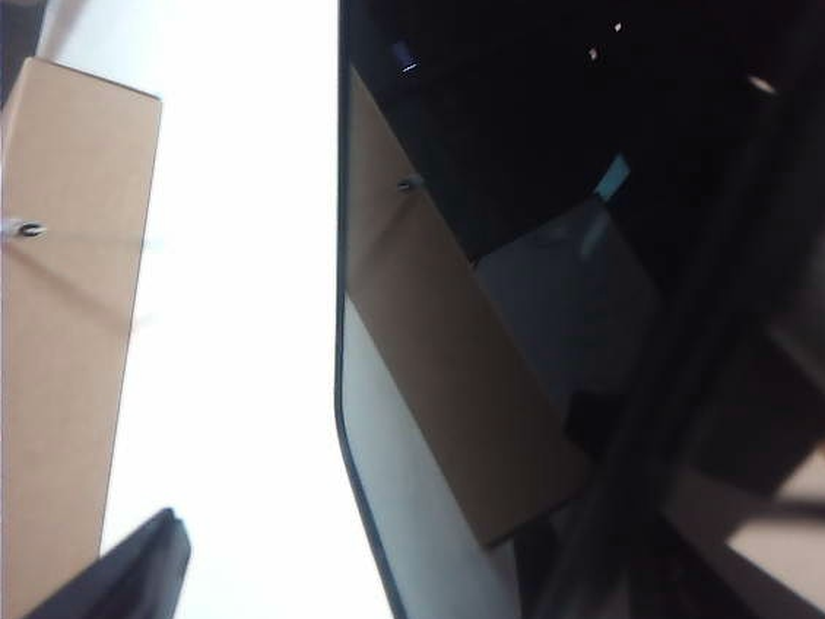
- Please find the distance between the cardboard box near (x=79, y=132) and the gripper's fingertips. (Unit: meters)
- 0.339 meters.
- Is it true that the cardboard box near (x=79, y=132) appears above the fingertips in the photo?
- Yes.
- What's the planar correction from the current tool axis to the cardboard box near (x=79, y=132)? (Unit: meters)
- 0.203 meters left; 0.036 meters down.
